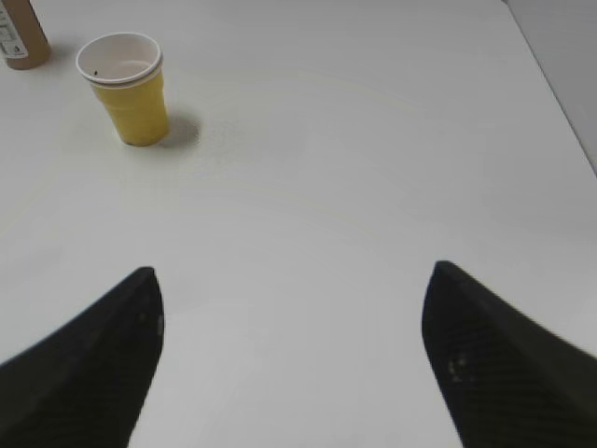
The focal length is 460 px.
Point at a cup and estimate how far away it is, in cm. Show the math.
Position in the image: (118, 63)
Endpoints: (104, 104), (161, 68)
Size in the image = sqrt((161 - 104)**2 + (104 - 68)**2) = 67 px
Physical size ~ 5.8 cm
Depth = focal length * physical size / size in the image = 460 * 5.8 / 67 = 39.8 cm
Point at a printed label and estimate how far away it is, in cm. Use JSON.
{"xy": [13, 49], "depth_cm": 49.1}
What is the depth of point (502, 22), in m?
0.574
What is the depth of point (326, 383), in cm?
31.0
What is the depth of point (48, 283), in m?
0.354
